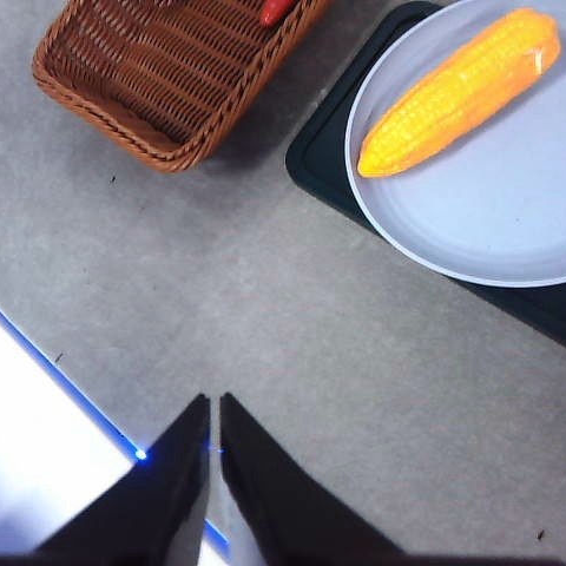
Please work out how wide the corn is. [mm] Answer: about 43 millimeters
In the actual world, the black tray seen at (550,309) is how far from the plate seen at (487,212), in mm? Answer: about 69 millimeters
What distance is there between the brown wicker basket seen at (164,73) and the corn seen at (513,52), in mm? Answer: about 261 millimeters
